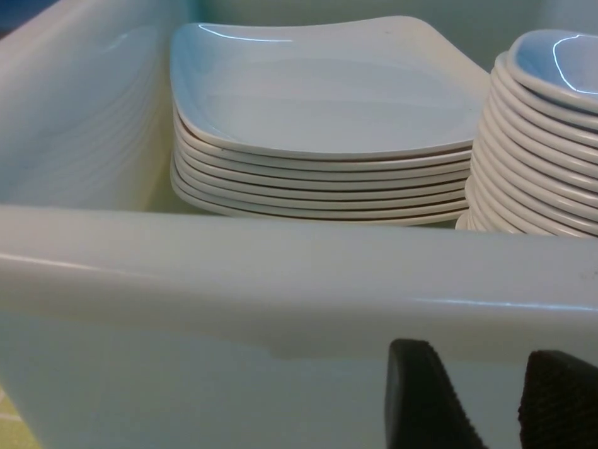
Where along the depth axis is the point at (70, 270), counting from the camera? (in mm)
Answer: Approximately 120 millimeters.
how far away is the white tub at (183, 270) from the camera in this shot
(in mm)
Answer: Depth: 120 millimeters.
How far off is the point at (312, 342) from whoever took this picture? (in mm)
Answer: I'd estimate 119 millimeters.
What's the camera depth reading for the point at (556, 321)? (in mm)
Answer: Looks like 115 millimeters.
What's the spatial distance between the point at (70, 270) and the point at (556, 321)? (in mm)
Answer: They're about 100 millimeters apart.
